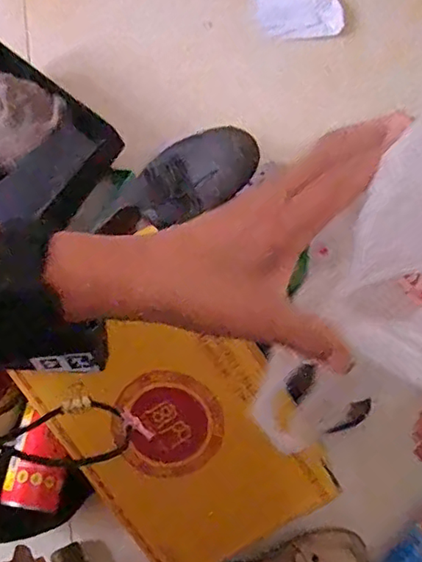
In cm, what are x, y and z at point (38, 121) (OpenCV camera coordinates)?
(-22.8, -21.0, 75.0)

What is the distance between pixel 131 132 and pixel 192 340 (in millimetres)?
439

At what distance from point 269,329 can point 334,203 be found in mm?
73

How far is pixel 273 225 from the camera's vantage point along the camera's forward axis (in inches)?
11.38

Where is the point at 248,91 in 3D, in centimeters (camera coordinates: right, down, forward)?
(5.6, -28.7, 87.6)

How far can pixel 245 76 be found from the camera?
88.0 centimetres

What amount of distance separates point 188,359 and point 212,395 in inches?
1.62

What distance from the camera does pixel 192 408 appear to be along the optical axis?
54.6 cm

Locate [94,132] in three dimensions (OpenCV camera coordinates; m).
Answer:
(-0.156, -0.198, 0.764)

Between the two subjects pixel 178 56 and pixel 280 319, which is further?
pixel 178 56

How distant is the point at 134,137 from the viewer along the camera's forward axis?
2.817 ft

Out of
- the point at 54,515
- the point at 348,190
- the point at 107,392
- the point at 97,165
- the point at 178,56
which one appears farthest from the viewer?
the point at 178,56

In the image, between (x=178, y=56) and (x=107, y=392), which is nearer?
(x=107, y=392)

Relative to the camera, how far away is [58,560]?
0.648 m

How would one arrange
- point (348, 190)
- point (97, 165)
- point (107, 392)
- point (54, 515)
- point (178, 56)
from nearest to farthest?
1. point (348, 190)
2. point (107, 392)
3. point (54, 515)
4. point (97, 165)
5. point (178, 56)

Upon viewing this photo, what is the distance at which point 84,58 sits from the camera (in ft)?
2.935

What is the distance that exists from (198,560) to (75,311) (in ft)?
1.311

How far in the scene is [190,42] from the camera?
0.887 meters

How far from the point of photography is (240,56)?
0.884 meters

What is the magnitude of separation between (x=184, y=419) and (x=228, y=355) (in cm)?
7.6

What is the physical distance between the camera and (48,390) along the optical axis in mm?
533

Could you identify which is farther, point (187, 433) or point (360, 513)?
point (360, 513)

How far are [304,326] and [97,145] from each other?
551mm
